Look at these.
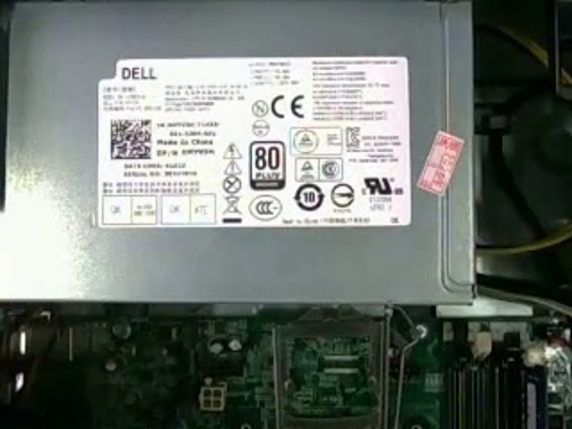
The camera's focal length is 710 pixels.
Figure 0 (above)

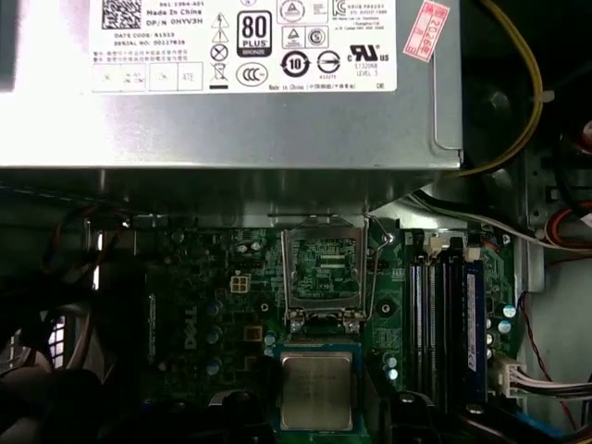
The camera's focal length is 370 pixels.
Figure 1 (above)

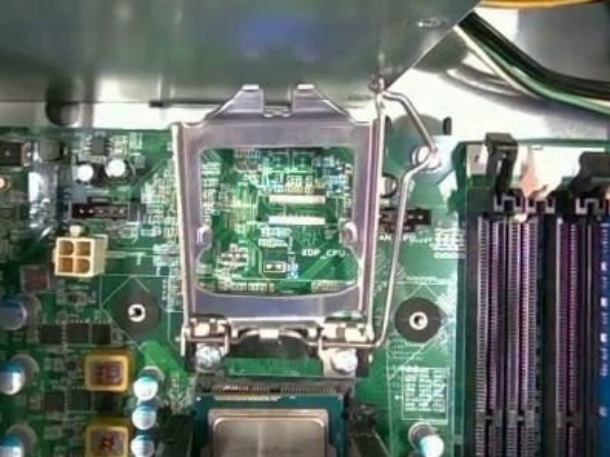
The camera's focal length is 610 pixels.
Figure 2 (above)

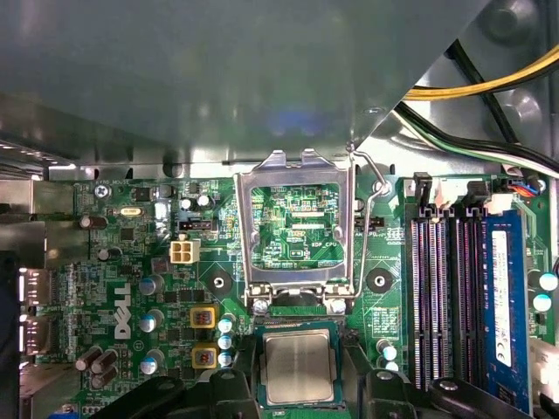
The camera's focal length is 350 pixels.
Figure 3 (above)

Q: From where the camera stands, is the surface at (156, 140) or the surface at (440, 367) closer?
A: surface at (156, 140)
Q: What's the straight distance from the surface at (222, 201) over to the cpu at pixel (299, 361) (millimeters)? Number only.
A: 81
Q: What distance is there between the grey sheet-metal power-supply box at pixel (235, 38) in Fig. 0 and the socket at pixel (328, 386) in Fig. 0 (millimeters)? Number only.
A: 180
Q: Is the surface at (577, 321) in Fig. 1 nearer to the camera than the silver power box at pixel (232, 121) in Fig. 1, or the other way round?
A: silver power box at pixel (232, 121) in Fig. 1
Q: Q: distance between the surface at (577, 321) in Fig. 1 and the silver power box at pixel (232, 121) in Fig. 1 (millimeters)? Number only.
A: 262
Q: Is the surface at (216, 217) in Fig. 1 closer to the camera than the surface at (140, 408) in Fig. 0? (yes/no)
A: Yes.
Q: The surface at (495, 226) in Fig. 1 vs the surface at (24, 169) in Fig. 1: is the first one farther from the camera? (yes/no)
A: Yes.
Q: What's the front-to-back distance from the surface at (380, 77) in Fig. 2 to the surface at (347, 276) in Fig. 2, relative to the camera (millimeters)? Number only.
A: 30
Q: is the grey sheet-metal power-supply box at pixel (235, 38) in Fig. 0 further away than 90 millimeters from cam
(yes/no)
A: Yes.
